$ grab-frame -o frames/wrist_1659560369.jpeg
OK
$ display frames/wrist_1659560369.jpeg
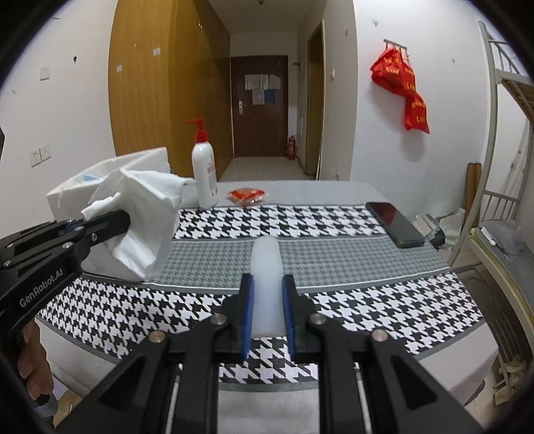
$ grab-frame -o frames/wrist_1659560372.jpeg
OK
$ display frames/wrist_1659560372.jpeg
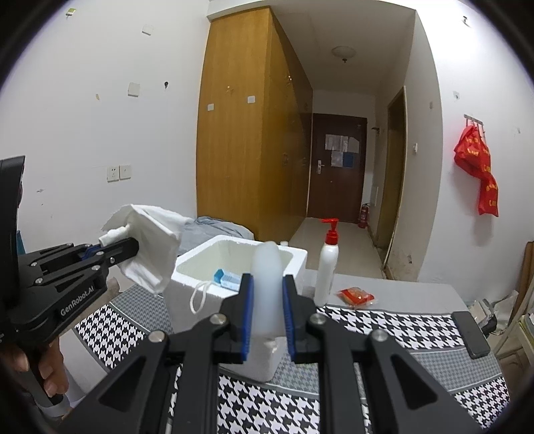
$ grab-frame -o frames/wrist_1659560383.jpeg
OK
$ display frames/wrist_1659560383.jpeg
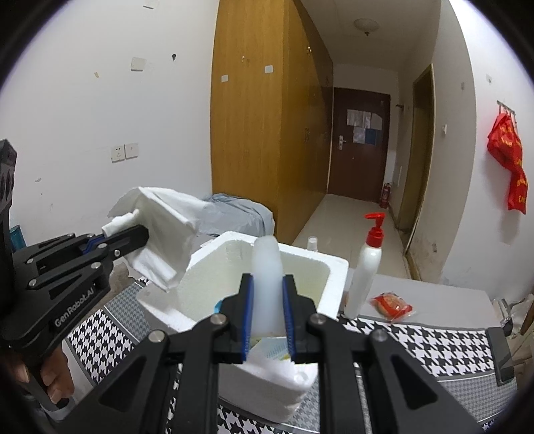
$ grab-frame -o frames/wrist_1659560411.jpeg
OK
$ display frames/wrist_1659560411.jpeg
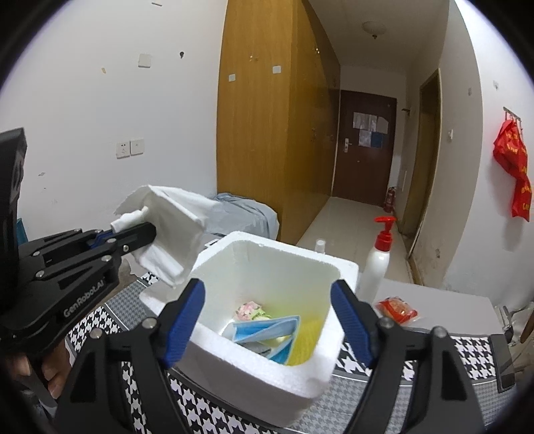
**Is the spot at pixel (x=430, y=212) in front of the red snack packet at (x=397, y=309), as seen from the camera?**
No.

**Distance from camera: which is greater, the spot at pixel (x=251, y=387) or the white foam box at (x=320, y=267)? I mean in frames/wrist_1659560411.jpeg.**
white foam box at (x=320, y=267)

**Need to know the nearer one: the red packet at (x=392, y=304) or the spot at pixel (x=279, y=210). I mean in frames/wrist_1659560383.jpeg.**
red packet at (x=392, y=304)

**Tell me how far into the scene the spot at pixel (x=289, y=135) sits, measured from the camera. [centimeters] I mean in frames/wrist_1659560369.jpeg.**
355.9

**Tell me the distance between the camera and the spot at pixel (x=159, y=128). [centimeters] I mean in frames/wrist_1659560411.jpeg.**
98.1

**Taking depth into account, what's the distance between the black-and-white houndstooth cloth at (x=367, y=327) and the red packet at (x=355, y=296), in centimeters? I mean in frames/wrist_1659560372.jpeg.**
9.0

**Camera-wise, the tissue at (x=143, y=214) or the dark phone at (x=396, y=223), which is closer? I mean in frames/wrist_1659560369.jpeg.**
tissue

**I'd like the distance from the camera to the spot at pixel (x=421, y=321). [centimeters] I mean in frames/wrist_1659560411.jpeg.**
30.0

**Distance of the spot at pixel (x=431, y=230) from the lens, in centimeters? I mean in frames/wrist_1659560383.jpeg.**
127.0

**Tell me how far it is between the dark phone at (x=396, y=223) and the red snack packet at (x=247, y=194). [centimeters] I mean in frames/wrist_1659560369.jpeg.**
32.7

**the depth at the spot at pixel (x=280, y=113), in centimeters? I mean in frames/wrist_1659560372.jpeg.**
168.3

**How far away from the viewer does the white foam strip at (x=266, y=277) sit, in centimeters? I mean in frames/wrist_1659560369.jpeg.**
11.6

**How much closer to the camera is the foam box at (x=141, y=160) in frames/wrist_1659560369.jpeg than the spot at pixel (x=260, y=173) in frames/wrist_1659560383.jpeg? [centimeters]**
117.2

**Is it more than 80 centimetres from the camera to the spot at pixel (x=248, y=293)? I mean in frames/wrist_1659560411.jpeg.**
No.

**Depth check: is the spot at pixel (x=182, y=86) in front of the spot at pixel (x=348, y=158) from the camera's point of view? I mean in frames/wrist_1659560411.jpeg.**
Yes.

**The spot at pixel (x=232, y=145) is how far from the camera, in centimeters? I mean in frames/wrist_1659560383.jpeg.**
141.2

